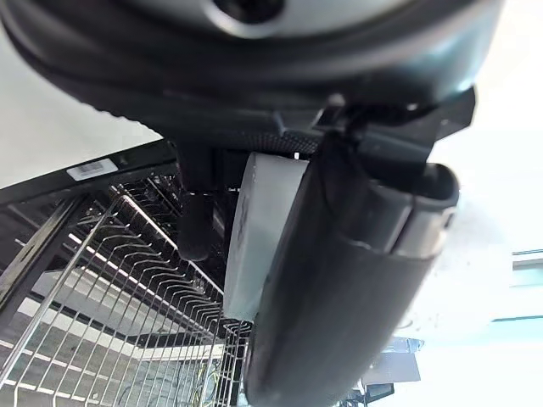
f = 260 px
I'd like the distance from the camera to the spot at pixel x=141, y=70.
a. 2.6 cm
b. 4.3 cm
b
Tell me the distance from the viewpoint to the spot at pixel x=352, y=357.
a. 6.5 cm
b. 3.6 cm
a
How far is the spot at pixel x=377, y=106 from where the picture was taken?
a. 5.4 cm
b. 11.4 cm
a
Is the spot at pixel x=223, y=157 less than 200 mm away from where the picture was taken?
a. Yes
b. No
a
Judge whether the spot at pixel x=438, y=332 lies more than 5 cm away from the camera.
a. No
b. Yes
b
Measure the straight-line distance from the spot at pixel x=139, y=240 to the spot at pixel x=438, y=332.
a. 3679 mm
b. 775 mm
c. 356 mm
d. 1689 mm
c
